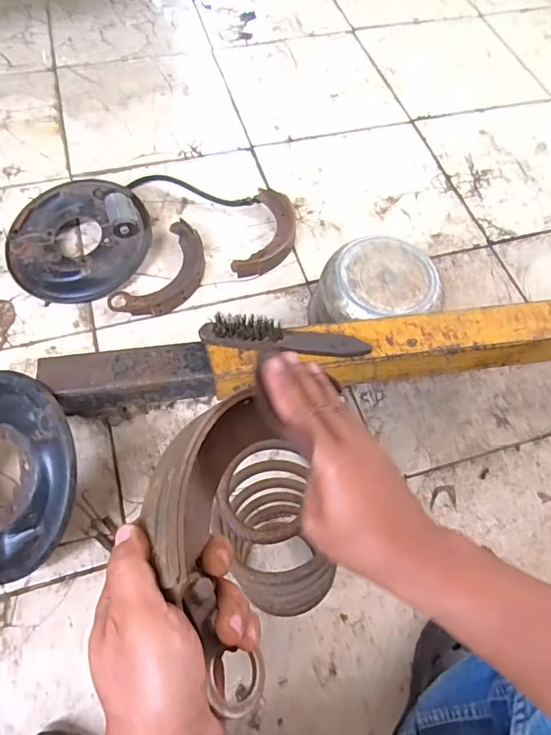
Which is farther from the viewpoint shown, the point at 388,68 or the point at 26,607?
the point at 388,68

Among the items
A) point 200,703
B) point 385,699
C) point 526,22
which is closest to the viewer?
point 200,703

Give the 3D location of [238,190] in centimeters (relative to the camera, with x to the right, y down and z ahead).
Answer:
(-7.8, -37.5, 107.1)

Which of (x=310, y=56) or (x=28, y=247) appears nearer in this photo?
(x=28, y=247)

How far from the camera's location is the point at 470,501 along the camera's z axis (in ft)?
2.580

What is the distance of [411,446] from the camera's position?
2.697 ft

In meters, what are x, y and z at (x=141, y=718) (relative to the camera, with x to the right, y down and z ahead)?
(-0.061, 0.160, 0.231)

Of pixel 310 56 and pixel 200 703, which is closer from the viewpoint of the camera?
pixel 200 703

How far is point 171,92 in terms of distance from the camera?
3.992ft

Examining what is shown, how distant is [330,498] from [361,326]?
451 mm

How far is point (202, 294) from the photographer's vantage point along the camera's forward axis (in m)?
0.950

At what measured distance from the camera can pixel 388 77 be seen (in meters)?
1.281

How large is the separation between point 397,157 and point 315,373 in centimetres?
95.0

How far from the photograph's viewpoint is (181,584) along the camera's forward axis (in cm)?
26.3

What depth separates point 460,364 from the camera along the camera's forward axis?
2.490 ft

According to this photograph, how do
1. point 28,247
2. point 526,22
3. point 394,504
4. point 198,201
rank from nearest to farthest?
1. point 394,504
2. point 28,247
3. point 198,201
4. point 526,22

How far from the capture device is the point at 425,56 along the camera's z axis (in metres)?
1.328

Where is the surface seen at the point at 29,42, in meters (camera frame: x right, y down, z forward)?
(-0.623, -0.824, 1.280)

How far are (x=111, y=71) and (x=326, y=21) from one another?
599 millimetres

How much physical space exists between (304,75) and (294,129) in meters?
0.213

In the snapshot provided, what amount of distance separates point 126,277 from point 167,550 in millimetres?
731

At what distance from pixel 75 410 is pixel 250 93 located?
0.911 metres

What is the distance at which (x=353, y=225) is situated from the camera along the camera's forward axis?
3.417 ft
